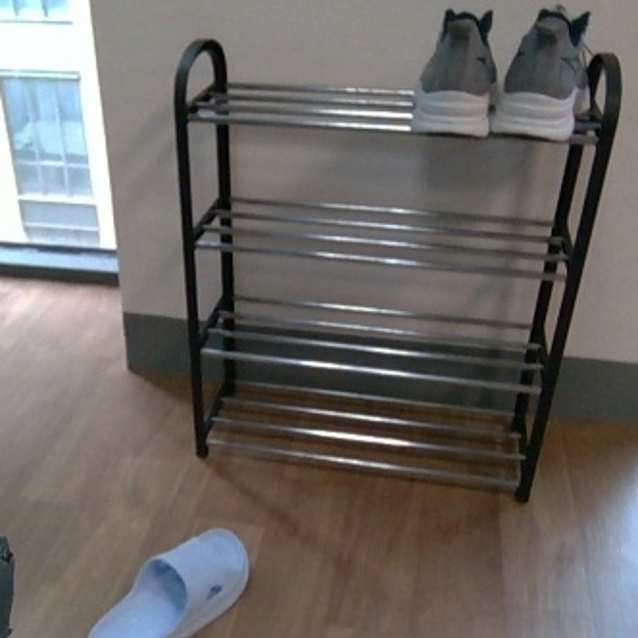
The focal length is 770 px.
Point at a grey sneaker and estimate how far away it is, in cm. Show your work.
Position in the image: (462, 73)
Opposite edges: (449, 131), (464, 11)
Size in pixels = √((464 - 449)² + (131 - 11)²) = 121 px
Real size ≈ 12.1 cm
Distance = focal length · real size / size in pixels = 770 · 12.1 / 121 = 77.0 cm
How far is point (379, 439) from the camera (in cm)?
103.2
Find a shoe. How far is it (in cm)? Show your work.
Position in the image: (542, 98)
Opposite edges: (535, 136), (567, 15)
Size in pixels = √((567 - 535)² + (136 - 15)²) = 125 px
Real size ≈ 11.8 cm
Distance = focal length · real size / size in pixels = 770 · 11.8 / 125 = 72.7 cm
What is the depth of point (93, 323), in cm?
136.7
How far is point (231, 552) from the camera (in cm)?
80.5
